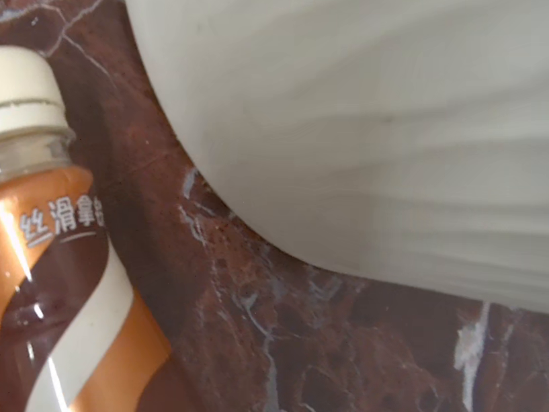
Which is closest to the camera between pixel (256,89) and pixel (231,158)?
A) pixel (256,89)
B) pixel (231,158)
A)
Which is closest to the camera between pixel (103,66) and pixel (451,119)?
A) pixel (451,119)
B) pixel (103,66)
A)
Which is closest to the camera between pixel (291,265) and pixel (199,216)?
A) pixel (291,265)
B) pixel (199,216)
B)
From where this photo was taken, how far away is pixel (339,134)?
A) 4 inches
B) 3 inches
A)
